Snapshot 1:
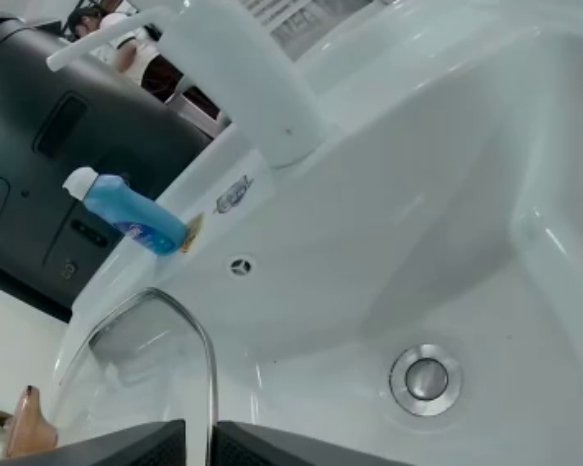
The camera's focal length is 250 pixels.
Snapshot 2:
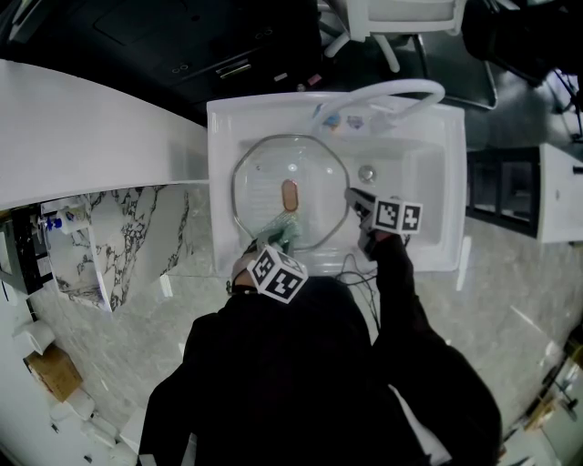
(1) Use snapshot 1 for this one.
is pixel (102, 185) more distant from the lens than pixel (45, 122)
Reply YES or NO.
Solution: NO
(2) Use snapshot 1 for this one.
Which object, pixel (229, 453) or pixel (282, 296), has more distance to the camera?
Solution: Pixel (282, 296)
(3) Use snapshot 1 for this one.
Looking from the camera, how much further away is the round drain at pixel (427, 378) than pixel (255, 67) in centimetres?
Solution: 4.9 centimeters
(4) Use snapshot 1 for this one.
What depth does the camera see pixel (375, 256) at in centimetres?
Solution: 20.7 centimeters
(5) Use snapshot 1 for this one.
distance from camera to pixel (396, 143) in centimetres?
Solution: 16.7 centimeters
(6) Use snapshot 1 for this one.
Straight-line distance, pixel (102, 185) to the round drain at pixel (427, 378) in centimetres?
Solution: 31.2 centimeters
